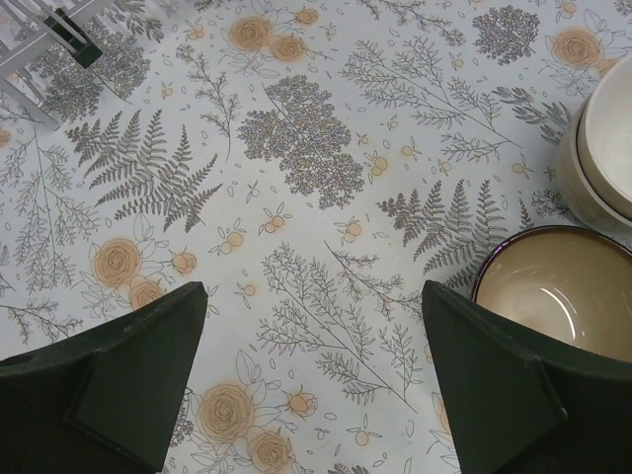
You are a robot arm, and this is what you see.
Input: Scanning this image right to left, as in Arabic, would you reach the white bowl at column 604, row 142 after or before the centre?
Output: before
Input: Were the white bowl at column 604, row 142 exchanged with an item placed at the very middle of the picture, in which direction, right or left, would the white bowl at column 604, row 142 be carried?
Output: left
